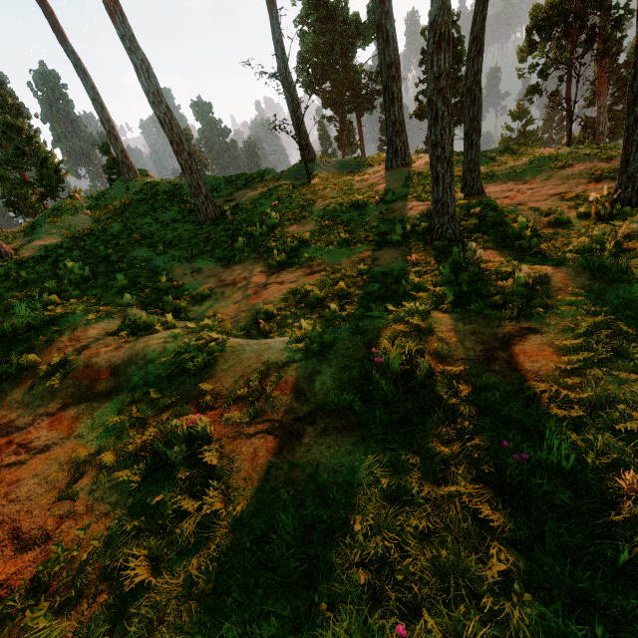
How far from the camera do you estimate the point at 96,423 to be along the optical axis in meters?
4.10

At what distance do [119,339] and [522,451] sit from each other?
242 inches

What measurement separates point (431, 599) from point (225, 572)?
1.44 metres

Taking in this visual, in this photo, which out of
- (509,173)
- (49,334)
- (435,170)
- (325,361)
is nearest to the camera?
(325,361)

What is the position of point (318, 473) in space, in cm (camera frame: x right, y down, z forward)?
(0, 139, 288)

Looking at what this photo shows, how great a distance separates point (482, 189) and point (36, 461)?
15.3 m

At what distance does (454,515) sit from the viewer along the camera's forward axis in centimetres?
227

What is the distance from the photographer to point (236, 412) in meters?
3.77

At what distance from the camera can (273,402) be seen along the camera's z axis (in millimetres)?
3760

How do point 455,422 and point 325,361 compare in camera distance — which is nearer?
point 455,422

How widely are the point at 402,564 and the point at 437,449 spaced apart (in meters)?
1.00

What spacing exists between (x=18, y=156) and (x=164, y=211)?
2964 centimetres

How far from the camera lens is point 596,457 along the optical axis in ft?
7.44

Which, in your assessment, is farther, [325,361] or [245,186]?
[245,186]

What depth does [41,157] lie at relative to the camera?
32.4m

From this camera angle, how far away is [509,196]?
12289 millimetres

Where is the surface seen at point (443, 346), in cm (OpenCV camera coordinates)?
(149, 33, 384)

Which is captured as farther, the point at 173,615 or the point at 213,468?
the point at 213,468

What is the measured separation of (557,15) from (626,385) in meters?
40.8

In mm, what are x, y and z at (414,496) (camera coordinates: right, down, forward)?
(738, 1379, 2473)

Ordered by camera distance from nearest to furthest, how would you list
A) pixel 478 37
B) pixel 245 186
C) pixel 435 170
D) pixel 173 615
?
1. pixel 173 615
2. pixel 435 170
3. pixel 478 37
4. pixel 245 186

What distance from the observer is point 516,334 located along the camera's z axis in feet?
13.2

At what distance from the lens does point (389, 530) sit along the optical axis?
2.33 meters
